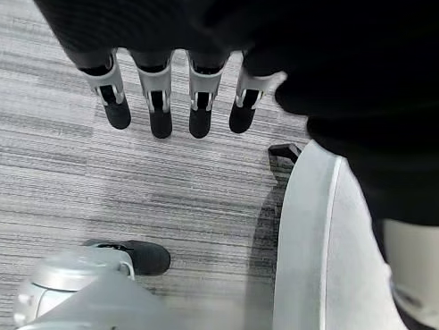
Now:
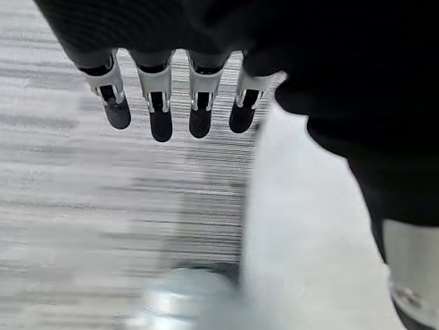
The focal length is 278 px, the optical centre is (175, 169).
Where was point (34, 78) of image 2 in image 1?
[44, 76]
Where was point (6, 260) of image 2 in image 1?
[13, 272]
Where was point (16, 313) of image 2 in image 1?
out of view
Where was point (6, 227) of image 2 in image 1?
[13, 237]
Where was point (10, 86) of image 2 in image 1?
[17, 82]
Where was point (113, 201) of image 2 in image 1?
[129, 213]
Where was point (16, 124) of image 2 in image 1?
[24, 126]
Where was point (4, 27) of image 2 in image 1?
[9, 14]
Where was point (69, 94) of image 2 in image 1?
[83, 98]
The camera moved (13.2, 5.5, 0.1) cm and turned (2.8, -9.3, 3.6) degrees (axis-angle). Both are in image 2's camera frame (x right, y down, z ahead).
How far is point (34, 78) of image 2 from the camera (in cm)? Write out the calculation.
Match in image 1: (44, 76)
Lens distortion: small
With the camera's turn undone = (44, 76) rotated by (-2.8, 9.3, -3.6) degrees = (92, 102)
Disparity in x = 92 - 34 = 58 px
Pixels from centre = 92 - 175 = -83 px
Depth = (focal length * move right - pixels from centre * move ahead) / disparity = (278 * 13.2 - (-83) * 0.1) / 58 = (3669.6 - (-8.3)) / 58 = 3677.9 / 58 = 63.4 cm
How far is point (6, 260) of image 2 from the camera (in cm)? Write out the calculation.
Match in image 1: (13, 272)
Lens distortion: small
With the camera's turn undone = (13, 272) rotated by (-2.8, 9.3, -3.6) degrees = (73, 288)
Disparity in x = 73 - 6 = 67 px
Pixels from centre = 73 - 175 = -102 px
Depth = (focal length * move right - pixels from centre * move ahead) / disparity = (278 * 13.2 - (-102) * 0.1) / 67 = (3669.6 - (-10.2)) / 67 = 3679.8 / 67 = 54.9 cm
